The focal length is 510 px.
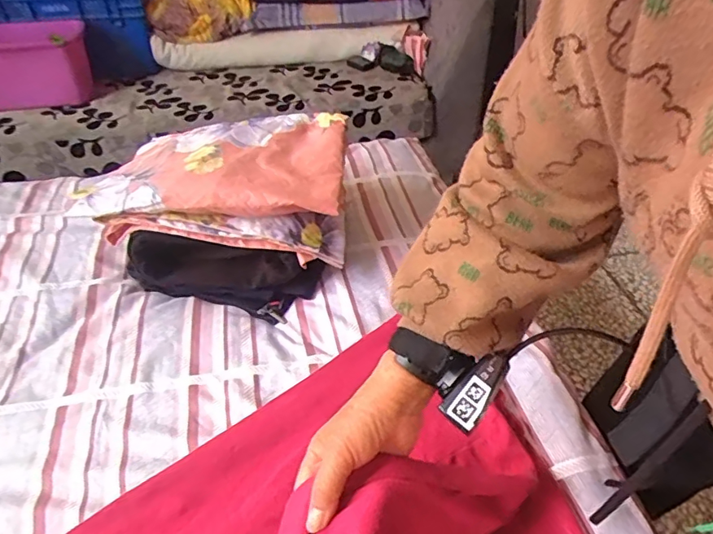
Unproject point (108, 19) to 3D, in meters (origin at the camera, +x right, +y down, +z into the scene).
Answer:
(-0.715, -0.715, 1.462)

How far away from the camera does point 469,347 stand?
39.0 cm

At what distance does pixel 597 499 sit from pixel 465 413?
9.26 inches

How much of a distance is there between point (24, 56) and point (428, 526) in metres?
1.559

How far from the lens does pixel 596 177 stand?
1.078ft

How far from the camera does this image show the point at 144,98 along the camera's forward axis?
5.217 ft

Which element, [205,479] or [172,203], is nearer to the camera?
[205,479]

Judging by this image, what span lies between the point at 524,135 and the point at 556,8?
81mm

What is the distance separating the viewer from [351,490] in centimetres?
39.8

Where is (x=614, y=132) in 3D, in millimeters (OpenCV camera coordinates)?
(140, -73, 274)

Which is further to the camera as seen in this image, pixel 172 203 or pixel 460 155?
pixel 460 155

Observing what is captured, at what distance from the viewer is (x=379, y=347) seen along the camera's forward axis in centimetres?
64.8

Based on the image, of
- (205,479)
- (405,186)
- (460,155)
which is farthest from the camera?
(460,155)

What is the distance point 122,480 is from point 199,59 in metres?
1.474

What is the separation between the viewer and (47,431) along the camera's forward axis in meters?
0.578

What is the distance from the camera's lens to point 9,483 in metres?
0.534

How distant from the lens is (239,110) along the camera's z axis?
155.4cm

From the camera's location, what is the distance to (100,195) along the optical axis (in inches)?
26.17

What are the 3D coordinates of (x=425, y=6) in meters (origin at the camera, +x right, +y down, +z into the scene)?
(0.233, -0.882, 1.713)

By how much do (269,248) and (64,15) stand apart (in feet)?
4.066

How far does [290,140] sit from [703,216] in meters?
0.630

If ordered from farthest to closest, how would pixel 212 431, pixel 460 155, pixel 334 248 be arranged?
1. pixel 460 155
2. pixel 334 248
3. pixel 212 431

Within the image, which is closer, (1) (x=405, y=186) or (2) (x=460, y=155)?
(1) (x=405, y=186)
